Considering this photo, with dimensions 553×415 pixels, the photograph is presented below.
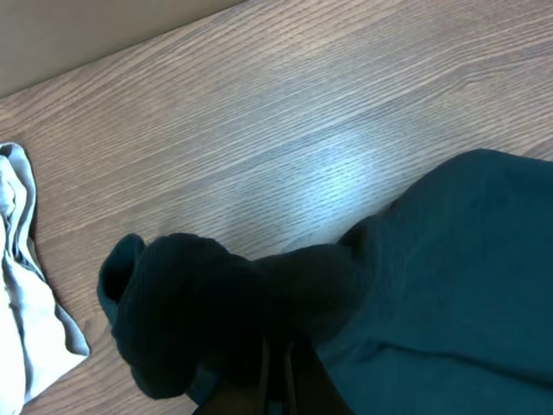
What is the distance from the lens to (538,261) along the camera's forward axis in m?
0.347

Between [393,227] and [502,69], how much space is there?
207 millimetres

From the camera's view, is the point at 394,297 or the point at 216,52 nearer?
the point at 394,297

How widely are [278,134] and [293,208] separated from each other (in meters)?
0.078

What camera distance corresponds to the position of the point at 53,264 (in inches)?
15.03

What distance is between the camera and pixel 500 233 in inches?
13.85

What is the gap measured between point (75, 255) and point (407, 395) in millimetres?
350

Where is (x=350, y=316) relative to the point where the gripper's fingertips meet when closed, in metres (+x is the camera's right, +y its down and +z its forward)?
(0.069, 0.066, 0.248)

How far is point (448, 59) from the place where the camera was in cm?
38.6

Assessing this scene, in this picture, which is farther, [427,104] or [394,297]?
[427,104]

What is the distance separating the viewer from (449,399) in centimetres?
33.3

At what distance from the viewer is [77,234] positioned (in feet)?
1.260

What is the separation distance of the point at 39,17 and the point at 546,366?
1.798 ft

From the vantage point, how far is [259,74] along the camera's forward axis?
39.3 cm

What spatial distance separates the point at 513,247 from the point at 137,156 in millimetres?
382

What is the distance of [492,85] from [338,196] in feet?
0.647

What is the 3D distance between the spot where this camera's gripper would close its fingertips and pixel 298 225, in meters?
0.281

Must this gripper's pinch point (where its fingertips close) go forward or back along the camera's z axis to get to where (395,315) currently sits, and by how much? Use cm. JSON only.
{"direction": "forward", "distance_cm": 25.0}

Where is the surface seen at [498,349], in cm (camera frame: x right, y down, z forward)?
(20.3, 13.0, 33.8)

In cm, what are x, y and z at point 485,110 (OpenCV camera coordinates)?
(21.4, -10.0, 37.9)

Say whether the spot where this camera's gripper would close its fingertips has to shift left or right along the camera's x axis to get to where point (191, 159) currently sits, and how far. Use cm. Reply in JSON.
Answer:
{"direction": "left", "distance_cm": 8.7}

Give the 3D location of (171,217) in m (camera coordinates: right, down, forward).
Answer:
(-0.107, 0.010, 0.382)

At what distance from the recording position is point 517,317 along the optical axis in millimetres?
342

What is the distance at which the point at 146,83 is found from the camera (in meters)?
0.398

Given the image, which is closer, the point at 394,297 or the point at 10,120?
the point at 394,297
